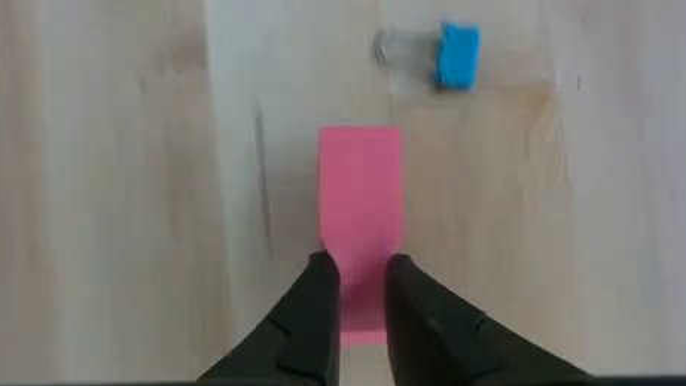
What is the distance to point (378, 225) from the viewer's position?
98mm

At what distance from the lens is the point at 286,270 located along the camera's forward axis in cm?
12.7

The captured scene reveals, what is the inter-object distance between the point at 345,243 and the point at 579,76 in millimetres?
82

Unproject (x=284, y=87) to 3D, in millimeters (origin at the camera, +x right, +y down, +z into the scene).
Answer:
(-15, -28, 128)

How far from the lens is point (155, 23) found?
12.7 centimetres

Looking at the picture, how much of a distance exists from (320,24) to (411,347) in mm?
86

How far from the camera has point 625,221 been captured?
13.2 centimetres

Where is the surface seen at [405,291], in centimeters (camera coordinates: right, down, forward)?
(1.1, 1.8, 8.8)

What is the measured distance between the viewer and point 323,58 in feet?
0.422

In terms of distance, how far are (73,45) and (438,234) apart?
0.358ft

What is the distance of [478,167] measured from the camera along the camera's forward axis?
0.130m

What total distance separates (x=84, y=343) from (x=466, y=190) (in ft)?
0.356

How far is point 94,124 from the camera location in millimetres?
126

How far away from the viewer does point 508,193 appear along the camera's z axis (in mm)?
130

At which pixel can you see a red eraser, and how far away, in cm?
(359, 188), 9.9 cm
